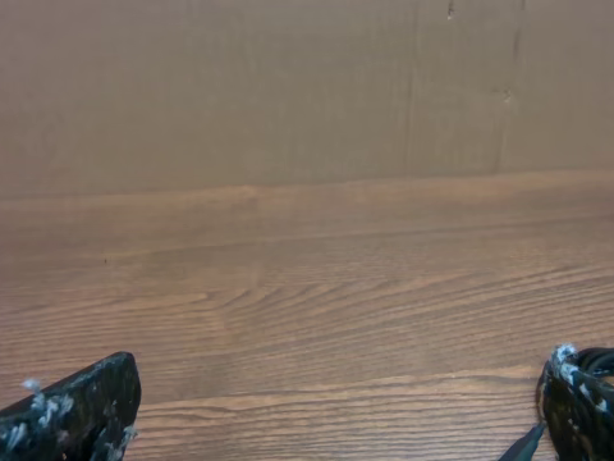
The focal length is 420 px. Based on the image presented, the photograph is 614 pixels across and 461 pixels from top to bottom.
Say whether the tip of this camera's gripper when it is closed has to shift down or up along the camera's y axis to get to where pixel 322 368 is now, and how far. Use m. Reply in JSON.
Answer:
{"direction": "down", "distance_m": 0.071}

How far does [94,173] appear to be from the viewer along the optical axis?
24.57 inches

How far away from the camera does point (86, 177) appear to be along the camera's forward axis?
2.058 feet

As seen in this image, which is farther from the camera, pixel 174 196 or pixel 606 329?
pixel 174 196

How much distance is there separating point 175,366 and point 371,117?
41.8 centimetres

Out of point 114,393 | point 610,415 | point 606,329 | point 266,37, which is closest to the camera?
point 610,415

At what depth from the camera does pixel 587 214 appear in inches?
19.44

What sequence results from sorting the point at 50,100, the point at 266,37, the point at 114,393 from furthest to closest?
the point at 50,100 → the point at 266,37 → the point at 114,393

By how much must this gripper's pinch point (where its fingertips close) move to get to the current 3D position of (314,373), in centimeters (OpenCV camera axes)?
(-0.3, 7.4, 22.0)

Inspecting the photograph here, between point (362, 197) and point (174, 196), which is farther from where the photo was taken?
point (174, 196)

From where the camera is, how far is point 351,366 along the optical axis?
31.7 cm

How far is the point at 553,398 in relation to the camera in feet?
0.29

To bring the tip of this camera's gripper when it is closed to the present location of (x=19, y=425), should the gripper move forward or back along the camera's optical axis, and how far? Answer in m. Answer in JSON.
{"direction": "back", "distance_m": 0.028}

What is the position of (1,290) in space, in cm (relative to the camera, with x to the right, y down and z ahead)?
(-30.1, 5.9, 44.1)

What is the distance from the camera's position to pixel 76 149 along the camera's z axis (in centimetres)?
60.7

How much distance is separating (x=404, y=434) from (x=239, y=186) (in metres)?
0.45

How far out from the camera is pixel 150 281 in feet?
1.43

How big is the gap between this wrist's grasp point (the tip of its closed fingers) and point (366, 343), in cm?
25.2

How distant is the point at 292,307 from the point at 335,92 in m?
0.33

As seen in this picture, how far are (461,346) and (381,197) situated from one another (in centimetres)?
28.3

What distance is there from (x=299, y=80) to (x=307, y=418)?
1.422 ft

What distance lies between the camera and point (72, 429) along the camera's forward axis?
7.7cm

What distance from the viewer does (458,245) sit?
1.486 ft

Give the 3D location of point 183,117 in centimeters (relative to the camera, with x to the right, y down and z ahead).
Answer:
(-16.6, -15.5, 58.6)

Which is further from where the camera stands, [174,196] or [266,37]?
[174,196]

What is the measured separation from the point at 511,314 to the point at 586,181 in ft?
1.18

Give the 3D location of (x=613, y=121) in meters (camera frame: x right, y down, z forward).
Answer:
(0.474, -0.170, 0.594)
